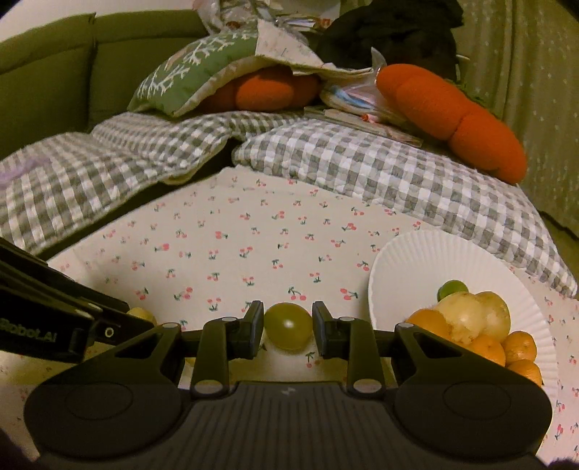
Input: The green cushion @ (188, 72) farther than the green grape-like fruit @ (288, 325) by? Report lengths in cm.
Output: about 26.8 centimetres
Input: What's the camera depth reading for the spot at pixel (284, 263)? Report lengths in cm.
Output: about 25.7 centimetres
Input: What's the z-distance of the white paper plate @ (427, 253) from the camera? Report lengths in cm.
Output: about 21.7 centimetres
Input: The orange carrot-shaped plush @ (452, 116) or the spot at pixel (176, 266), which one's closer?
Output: the spot at pixel (176, 266)
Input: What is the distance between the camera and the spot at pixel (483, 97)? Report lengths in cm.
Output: about 123.6 centimetres
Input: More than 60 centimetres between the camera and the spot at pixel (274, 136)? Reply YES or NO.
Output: NO
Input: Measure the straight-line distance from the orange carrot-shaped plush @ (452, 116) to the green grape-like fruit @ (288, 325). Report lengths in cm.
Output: about 41.6 centimetres
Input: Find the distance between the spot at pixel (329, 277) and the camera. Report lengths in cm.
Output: about 24.6 centimetres
